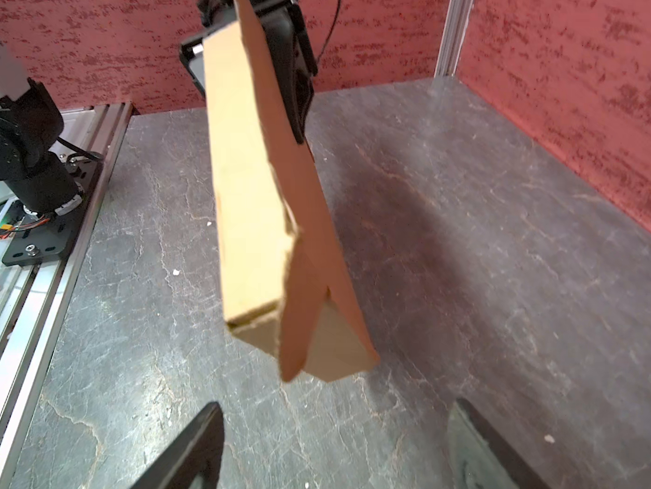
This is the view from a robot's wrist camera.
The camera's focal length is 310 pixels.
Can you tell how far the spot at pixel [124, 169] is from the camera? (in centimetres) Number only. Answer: 51.5
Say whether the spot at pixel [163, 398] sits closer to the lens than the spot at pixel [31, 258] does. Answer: Yes
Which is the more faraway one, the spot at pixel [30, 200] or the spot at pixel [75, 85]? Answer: spot at pixel [75, 85]
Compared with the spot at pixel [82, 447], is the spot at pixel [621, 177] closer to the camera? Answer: No
